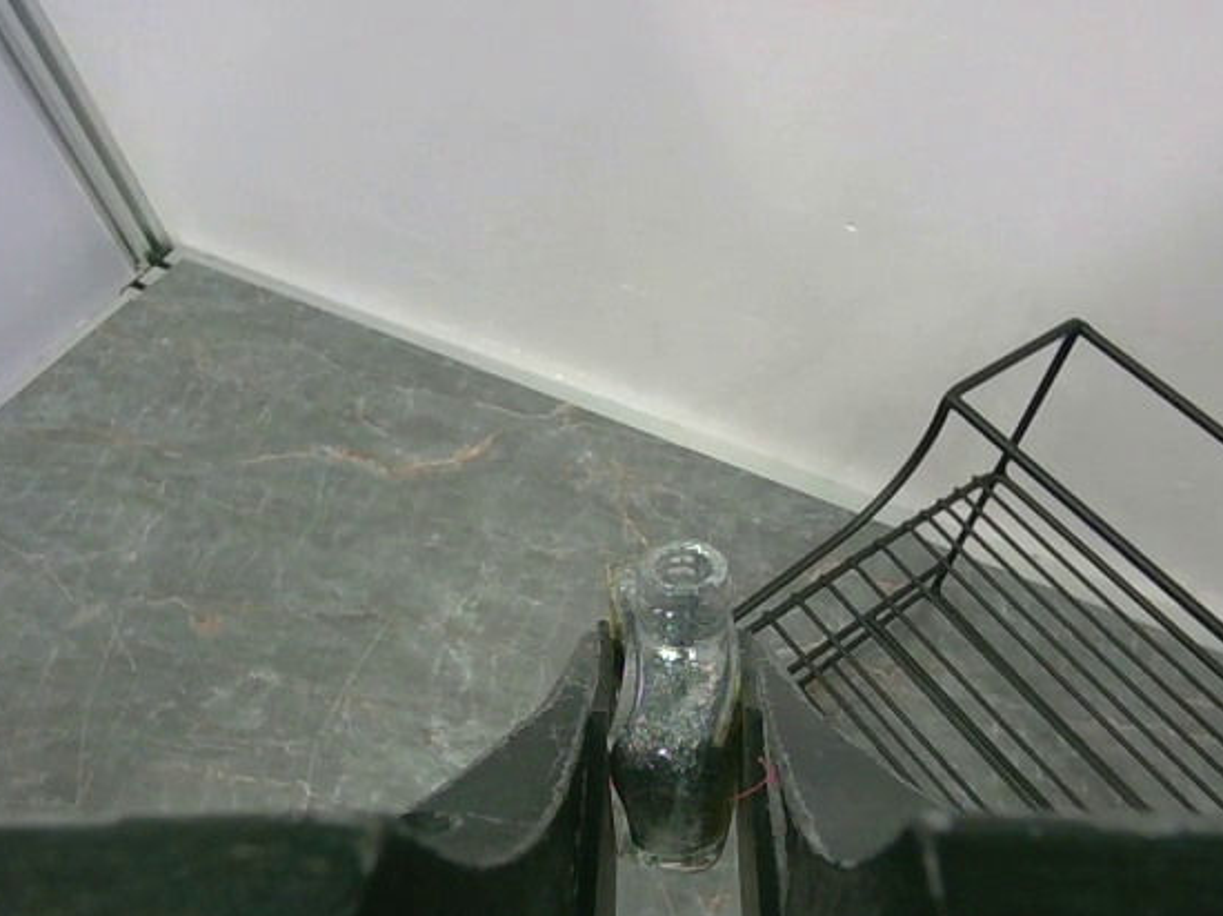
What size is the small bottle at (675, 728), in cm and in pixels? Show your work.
Physical size ≈ 4.4 cm
Edges: (675, 543), (675, 868)
Size in the image = 868 - 543 = 325 px
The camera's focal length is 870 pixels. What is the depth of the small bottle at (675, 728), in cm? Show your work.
Depth = focal length × physical size / size in the image = 870 × 4.4 / 325 = 11.8 cm
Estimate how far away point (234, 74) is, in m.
0.59
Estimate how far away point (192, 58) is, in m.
0.59
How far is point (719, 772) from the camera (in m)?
0.11
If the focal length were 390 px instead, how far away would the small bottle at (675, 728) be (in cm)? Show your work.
Depth = focal length × physical size / size in the image = 390 × 4.4 / 325 = 5.3 cm
